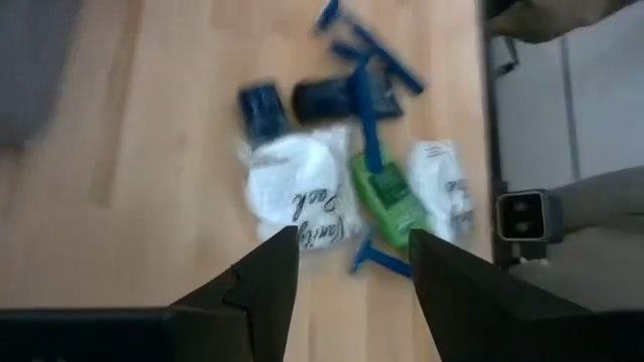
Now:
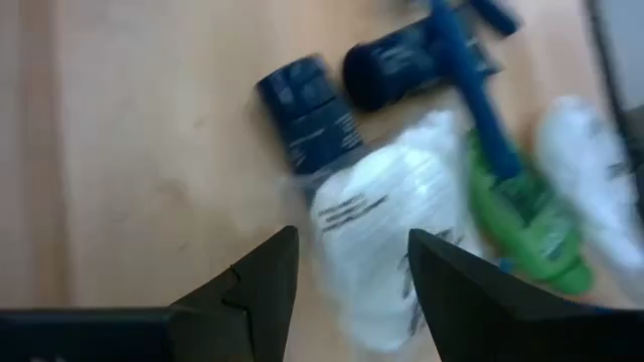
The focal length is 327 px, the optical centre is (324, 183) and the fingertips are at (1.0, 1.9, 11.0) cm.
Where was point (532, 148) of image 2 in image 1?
[402, 161]
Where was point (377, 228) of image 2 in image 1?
[282, 175]
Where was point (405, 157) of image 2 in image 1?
[307, 143]
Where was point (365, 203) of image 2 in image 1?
[275, 159]
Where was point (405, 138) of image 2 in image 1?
[312, 134]
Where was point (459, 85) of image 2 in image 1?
[360, 116]
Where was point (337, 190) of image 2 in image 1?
[263, 150]
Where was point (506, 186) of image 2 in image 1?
[379, 180]
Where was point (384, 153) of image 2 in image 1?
[296, 138]
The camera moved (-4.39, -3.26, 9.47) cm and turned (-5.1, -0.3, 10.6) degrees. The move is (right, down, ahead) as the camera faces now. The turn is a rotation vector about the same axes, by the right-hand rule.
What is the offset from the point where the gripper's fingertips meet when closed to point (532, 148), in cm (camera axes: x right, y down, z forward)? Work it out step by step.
In image 1: (402, 161)
Lens distortion: small
Corrected for the turn = (402, 161) rotated by (5.1, 0.3, -10.6) degrees = (397, 117)
Shift in x = 397 - 532 = -135 px
Pixels from centre = 397 - 324 = 73 px
Depth = (focal length * move right - pixels from centre * move ahead) / shift = (327 * (-4.39) - 73 * 9.47) / (-135) = (-1435.53 - 691.31) / (-135) = -2126.84 / (-135) = 15.8 cm
Right of the camera: about 10.2 cm
Down from the camera: about -1.7 cm
Offset = (right, down, depth) - fingertips = (10.2, -1.7, 15.8) - (1.0, 1.9, 11.0) = (9.2, -3.6, 4.8) cm
If I closed now, would that point be between the fingertips? no
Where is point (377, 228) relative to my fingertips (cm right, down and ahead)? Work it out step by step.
In image 1: (282, 175)
Lens distortion: small
Corrected for the turn = (282, 175) rotated by (5.1, 0.3, -10.6) degrees = (280, 154)
Shift in x = 280 - 377 = -97 px
Pixels from centre = 280 - 324 = -44 px
Depth = (focal length * move right - pixels from centre * move ahead) / shift = (327 * (-4.39) - (-44) * 9.47) / (-97) = (-1435.53 - (-416.68)) / (-97) = -1018.85 / (-97) = 10.5 cm
Right of the camera = (x - centre x) * depth / focal length = (377 - 324) * 10.5 / 327 = 1.7 cm
Down from the camera = (y - centre y) * depth / focal length = (228 - 183) * 10.5 / 327 = 1.4 cm
Offset = (right, down, depth) - fingertips = (1.7, 1.4, 10.5) - (1.0, 1.9, 11.0) = (0.7, -0.5, -0.5) cm
If I closed now, would that point be between the fingertips? yes
